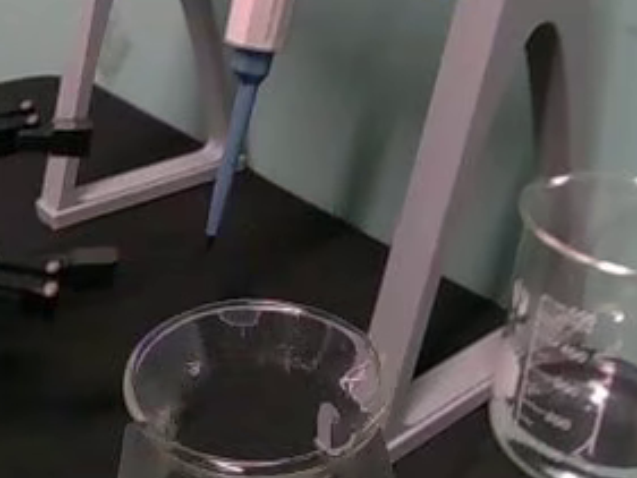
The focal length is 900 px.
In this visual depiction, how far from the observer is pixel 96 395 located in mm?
437

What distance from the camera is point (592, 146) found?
46.4 cm

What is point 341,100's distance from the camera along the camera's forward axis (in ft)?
1.935

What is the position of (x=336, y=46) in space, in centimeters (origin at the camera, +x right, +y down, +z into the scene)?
(1.1, -12.5, 57.6)

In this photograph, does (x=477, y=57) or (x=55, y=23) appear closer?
(x=477, y=57)

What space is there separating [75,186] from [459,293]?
10.32 inches

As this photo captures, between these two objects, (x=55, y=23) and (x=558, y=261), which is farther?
(x=55, y=23)

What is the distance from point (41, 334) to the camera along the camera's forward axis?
0.474 meters

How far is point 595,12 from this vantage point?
440 mm

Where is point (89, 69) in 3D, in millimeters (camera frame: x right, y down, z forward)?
(-144, -107, 546)

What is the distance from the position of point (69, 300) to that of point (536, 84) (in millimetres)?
279

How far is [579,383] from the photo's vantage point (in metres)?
0.383

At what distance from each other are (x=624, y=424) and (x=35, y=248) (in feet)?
1.163

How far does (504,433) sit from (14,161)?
42.2 cm

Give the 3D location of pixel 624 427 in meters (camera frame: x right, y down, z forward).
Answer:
(0.124, 0.076, 0.388)

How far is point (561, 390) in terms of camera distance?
389mm

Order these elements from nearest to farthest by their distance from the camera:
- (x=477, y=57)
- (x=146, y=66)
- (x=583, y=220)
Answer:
(x=477, y=57) → (x=583, y=220) → (x=146, y=66)

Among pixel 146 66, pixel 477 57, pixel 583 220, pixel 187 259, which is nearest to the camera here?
pixel 477 57

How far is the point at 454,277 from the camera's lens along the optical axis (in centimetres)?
56.0

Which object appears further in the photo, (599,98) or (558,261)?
(599,98)

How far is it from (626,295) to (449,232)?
7.1 centimetres

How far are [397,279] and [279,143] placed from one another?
0.916ft

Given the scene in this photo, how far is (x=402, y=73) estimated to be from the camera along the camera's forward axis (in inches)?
21.42
